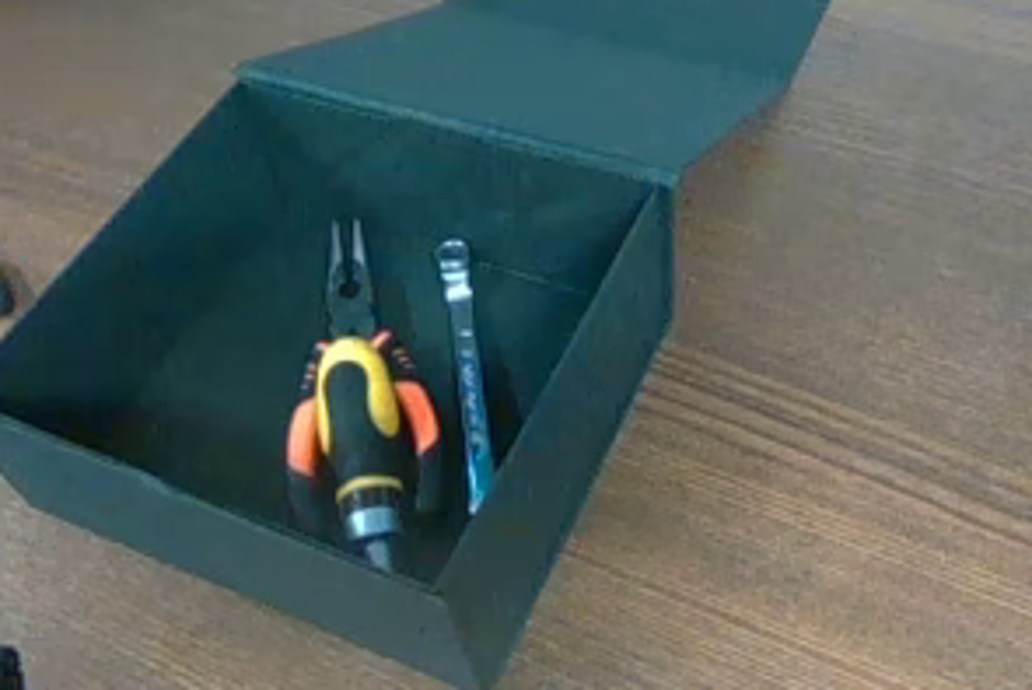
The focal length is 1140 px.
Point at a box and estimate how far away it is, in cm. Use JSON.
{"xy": [498, 120], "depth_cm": 45.9}
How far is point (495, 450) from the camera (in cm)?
45.1
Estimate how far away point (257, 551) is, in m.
0.368
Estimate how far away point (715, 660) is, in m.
0.394
